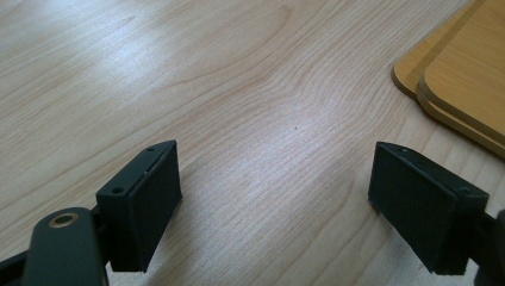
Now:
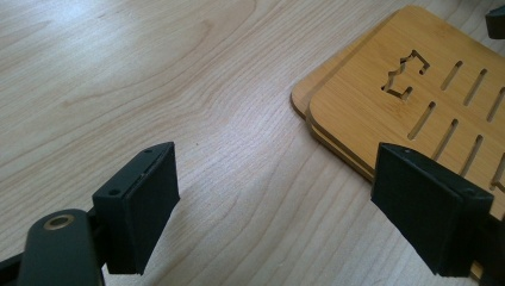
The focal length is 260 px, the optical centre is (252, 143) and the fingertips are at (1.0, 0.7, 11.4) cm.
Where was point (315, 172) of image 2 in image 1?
[440, 156]
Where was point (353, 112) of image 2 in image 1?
[479, 85]
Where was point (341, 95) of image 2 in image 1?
[459, 68]
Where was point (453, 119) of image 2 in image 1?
out of view
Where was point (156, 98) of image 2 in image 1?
[245, 82]
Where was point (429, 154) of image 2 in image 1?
out of view
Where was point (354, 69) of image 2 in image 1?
[469, 39]
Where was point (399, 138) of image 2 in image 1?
out of view
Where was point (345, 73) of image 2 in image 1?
[460, 43]
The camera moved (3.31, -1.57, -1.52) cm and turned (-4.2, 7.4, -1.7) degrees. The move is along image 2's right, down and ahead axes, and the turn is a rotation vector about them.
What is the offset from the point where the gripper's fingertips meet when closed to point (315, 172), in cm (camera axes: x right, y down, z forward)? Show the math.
Same point in image 1: (440, 156)
Lens distortion: small
With the camera's turn undone = (440, 156) rotated by (4.2, -7.4, 1.7) degrees = (393, 141)
Parallax in x = 393 − 315 = 78 px
Pixels from centre = 393 − 252 = 141 px
Depth = (focal length × move right − pixels from centre × move ahead) / parallax = (260 × 3.31 − 141 × (-1.52)) / 78 = (860.6 − (-214.32)) / 78 = 1074.92 / 78 = 13.8 cm
Right of the camera = (x − centre x) × depth / focal length = (315 − 252) × 13.8 / 260 = 3.3 cm
Down from the camera = (y − centre y) × depth / focal length = (172 − 143) × 13.8 / 260 = 1.5 cm
Offset = (right, down, depth) − fingertips = (3.3, 1.5, 13.8) − (1.0, 0.7, 11.4) = (2.3, 0.8, 2.4) cm
Between the fingers? no
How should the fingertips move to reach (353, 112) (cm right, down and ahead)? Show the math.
Same point in image 1: (479, 85)
Lens distortion: small
With the camera's turn undone = (479, 85) rotated by (4.2, -7.4, 1.7) degrees = (430, 77)
Parallax in x = 430 − 353 = 77 px
Pixels from centre = 430 − 252 = 178 px
Depth = (focal length × move right − pixels from centre × move ahead) / parallax = (260 × 3.31 − 178 × (-1.52)) / 77 = (860.6 − (-270.56)) / 77 = 1131.16 / 77 = 14.7 cm
Right of the camera = (x − centre x) × depth / focal length = (353 − 252) × 14.7 / 260 = 5.7 cm
Down from the camera = (y − centre y) × depth / focal length = (112 − 143) × 14.7 / 260 = -1.8 cm
Offset = (right, down, depth) − fingertips = (5.7, -1.8, 14.7) − (1.0, 0.7, 11.4) = (4.7, -2.5, 3.3) cm
Between the fingers? no
